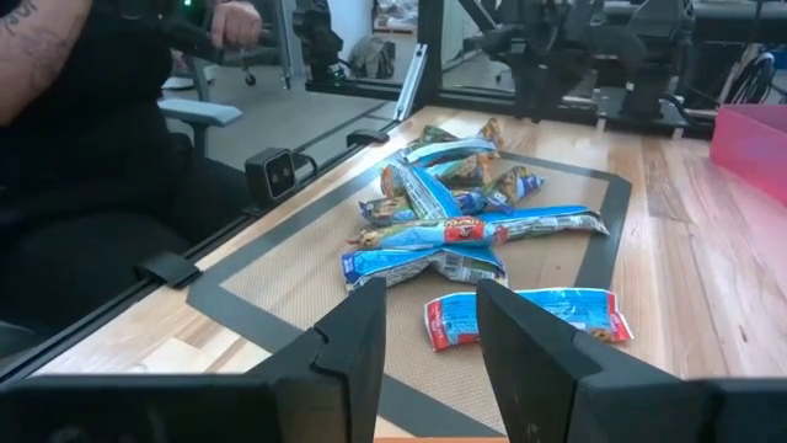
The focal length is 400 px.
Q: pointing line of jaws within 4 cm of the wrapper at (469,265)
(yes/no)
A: no
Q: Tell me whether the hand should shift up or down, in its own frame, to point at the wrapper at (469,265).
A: down
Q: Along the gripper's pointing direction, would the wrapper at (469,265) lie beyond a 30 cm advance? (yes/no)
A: no
